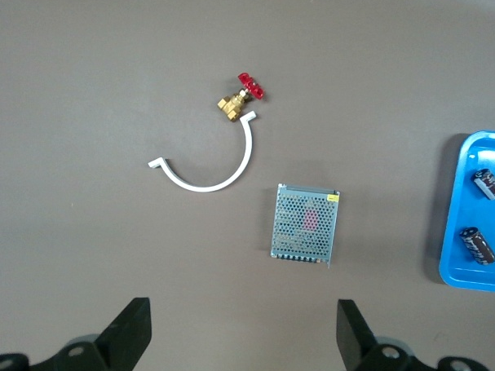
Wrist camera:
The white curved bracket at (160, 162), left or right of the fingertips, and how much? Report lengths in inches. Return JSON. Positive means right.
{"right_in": -6.4}
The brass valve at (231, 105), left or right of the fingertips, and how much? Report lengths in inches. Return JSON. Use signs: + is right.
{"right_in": -1.7}
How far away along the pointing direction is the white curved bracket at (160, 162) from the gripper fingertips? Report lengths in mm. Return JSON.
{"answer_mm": 373}
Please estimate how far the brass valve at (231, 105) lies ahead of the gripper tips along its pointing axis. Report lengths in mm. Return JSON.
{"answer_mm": 367}
